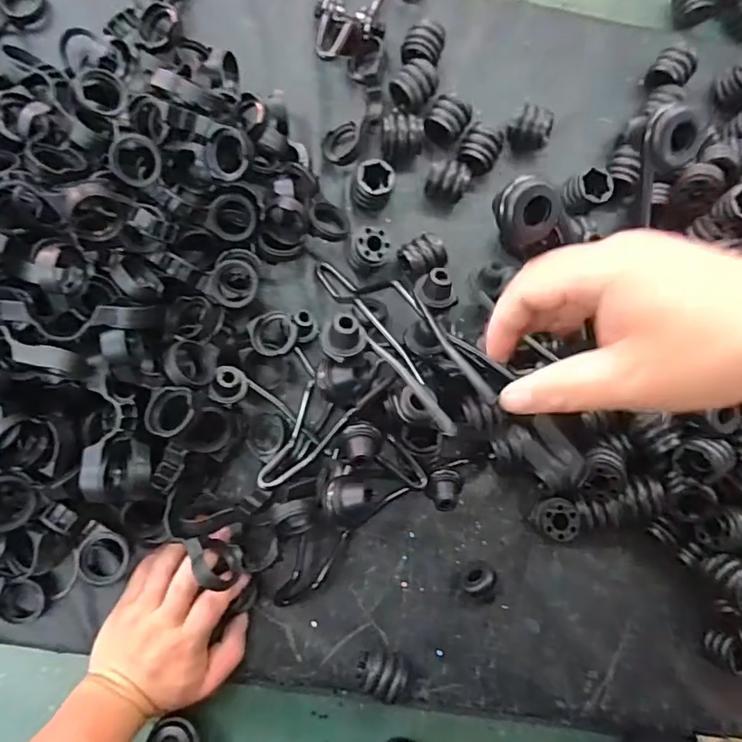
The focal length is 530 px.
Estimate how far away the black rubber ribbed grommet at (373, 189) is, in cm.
50.7
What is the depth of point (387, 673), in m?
0.449
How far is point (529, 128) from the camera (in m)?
0.506
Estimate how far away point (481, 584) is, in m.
0.465
